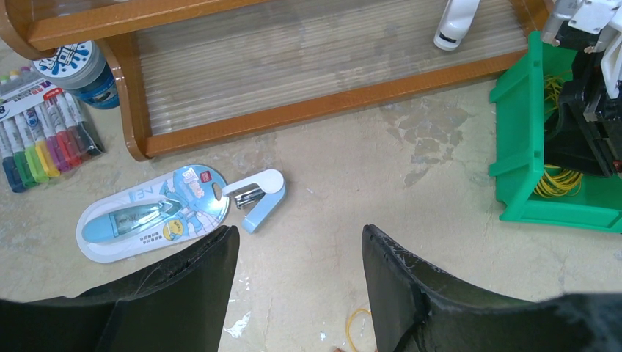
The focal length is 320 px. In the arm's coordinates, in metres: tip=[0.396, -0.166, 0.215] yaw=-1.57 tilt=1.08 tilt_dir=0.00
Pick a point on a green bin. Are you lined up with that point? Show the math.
Green bin: pixel (590, 209)
Spot straight below the gripper: (309, 247)
Error right in the image ≈ 0.274 m
Error up in the image ≈ 0.033 m
Image right, in the arm's axes = (cos(yaw), sin(yaw)) = (cos(-1.57), sin(-1.57)) = (0.001, -1.000)
Image up, in the arm's axes = (-sin(yaw), cos(yaw)) = (1.000, 0.001)
Move = error right × image right + error up × image up = 0.274 × (0.001, -1.000) + 0.033 × (1.000, 0.001) = (0.033, -0.274) m
Goal = tip + move = (0.396, -0.166) + (0.033, -0.274) = (0.429, -0.440) m
Length of the move = √(0.033² + (-0.274)²) = 0.276 m
Lined up (within 0.02 m)? 0.276 ≥ 0.02, so no
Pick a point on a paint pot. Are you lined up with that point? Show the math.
Paint pot: pixel (76, 69)
Spot straight below the gripper: (309, 247)
Error right in the image ≈ -0.226 m
Error up in the image ≈ 0.166 m
Image right, in the arm's axes = (cos(yaw), sin(yaw)) = (cos(-1.57), sin(-1.57)) = (0.001, -1.000)
Image up, in the arm's axes = (-sin(yaw), cos(yaw)) = (1.000, 0.001)
Move = error right × image right + error up × image up = -0.226 × (0.001, -1.000) + 0.166 × (1.000, 0.001) = (0.166, 0.226) m
Goal = tip + move = (0.396, -0.166) + (0.166, 0.226) = (0.562, 0.060) m
Length of the move = √(0.166² + 0.226²) = 0.280 m
Lined up (within 0.02 m)? 0.280 ≥ 0.02, so no
